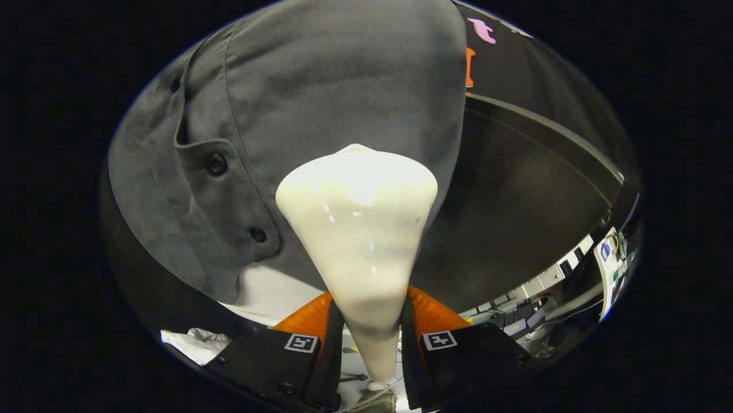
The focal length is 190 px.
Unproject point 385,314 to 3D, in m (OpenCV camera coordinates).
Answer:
(0.008, 0.070, 0.099)

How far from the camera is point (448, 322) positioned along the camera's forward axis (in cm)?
8.0

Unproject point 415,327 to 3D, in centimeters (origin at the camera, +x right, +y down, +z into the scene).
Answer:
(2.3, 6.8, 8.0)

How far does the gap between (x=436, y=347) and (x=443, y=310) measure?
0.044 meters

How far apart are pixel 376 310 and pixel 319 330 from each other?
37 millimetres

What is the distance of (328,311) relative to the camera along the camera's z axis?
0.329 feet

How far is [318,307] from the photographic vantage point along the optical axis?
104 mm

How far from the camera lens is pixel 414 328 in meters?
0.079

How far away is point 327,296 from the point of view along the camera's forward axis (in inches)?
4.86

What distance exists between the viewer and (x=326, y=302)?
0.374ft

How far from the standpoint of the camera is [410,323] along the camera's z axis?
85 mm

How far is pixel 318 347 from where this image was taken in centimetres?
5.9
